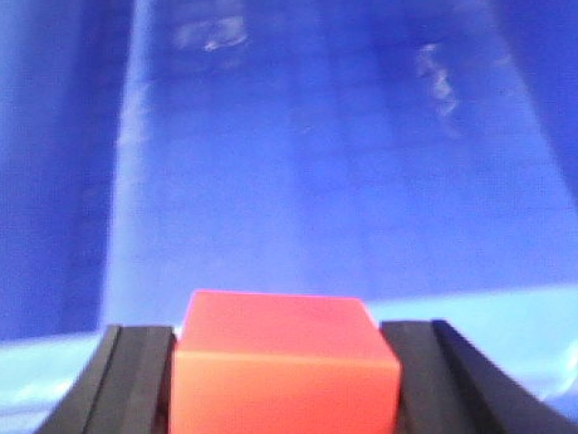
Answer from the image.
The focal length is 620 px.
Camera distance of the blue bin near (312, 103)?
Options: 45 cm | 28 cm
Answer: 45 cm
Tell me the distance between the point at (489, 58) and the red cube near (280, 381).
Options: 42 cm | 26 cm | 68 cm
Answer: 42 cm
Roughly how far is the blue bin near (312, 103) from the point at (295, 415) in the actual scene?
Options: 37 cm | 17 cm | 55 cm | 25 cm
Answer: 37 cm
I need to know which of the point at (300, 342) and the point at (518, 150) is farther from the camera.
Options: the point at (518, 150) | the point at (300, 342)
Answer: the point at (518, 150)
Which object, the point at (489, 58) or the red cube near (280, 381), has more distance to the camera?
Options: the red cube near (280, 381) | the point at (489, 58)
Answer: the point at (489, 58)
